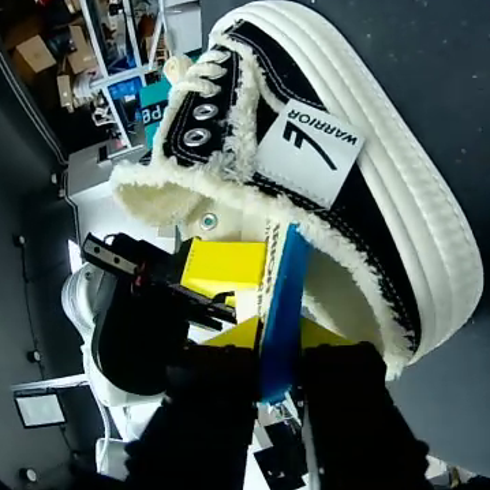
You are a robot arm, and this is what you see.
gripper opening for the white label at <310, 149>: 1.4 inches
the white label at <310, 149> depth from viewpoint: 4.0 inches
